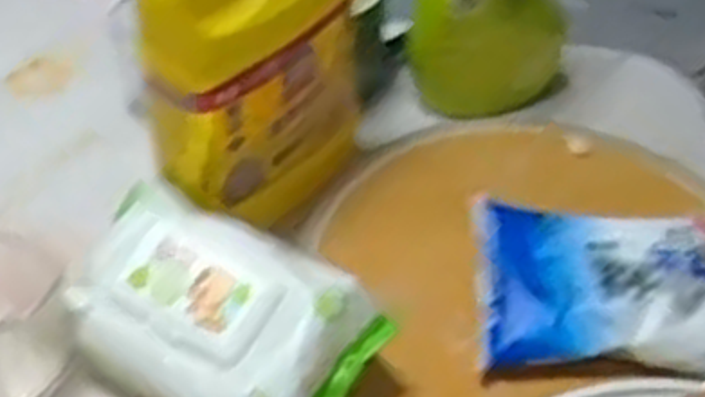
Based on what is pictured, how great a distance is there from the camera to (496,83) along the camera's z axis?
0.93m

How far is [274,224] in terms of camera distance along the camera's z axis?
0.92m

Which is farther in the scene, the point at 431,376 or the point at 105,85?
the point at 105,85

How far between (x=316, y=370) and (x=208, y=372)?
5.9 cm

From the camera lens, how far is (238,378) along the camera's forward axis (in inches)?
28.14

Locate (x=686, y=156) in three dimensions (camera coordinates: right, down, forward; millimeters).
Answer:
(221, -29, 910)

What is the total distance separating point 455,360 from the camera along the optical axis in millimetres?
782

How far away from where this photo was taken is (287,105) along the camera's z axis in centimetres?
78.7

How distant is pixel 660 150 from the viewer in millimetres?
910

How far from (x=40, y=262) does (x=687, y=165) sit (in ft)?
1.40

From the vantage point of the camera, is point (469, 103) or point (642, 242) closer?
point (642, 242)

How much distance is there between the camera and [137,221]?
2.561ft

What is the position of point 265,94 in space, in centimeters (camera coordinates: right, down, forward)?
(-5.0, -6.0, 77.1)

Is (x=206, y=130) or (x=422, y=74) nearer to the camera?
(x=206, y=130)

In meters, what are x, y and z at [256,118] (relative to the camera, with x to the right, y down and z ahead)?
(-0.055, -0.047, 0.776)

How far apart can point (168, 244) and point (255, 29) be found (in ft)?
0.44

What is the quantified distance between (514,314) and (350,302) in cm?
10.5

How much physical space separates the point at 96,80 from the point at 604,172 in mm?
364

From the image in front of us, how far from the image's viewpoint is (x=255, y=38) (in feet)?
2.46

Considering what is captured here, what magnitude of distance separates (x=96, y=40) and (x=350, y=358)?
1.181 feet

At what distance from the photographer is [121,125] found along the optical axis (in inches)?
37.42
